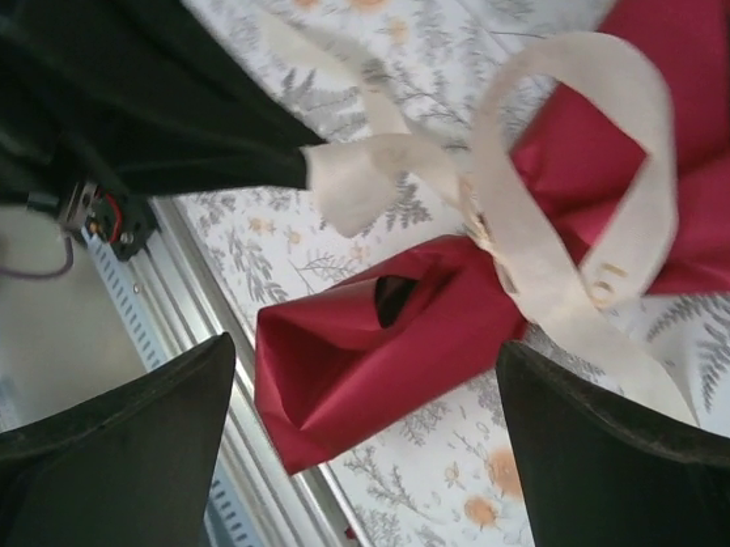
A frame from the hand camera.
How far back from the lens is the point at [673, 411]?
Roughly 26.0 cm.
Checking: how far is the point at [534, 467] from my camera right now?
Roughly 11.6 cm.
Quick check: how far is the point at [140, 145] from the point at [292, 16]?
Roughly 24.6 cm.
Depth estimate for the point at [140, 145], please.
Roughly 17.5 cm.
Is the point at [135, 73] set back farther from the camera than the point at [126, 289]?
No.
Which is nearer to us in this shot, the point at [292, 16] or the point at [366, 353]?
The point at [366, 353].
